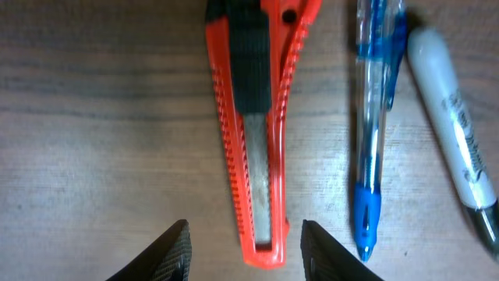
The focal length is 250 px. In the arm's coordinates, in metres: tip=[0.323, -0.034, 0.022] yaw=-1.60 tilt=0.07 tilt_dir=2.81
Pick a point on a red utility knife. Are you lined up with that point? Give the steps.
Red utility knife: at (255, 27)
Spot straight below the gripper: (248, 188)
Gap right in the image ≈ 0.002 m
Gap up in the image ≈ 0.068 m
Image right, in the arm's axes = (cos(yaw), sin(yaw)) = (cos(-1.60), sin(-1.60)) = (-0.029, -1.000)
Image up, in the arm's axes = (-sin(yaw), cos(yaw)) = (1.000, -0.029)
Move = gap right × image right + gap up × image up = 0.002 × (-0.029, -1.000) + 0.068 × (1.000, -0.029) = (0.068, -0.004) m
Target = tip + move = (0.323, -0.034) + (0.068, -0.004) = (0.391, -0.038) m
Length of the move = √(0.068² + (-0.004)²) = 0.068 m
Lined up (within 0.02 m)? 0.068 ≥ 0.02, so no
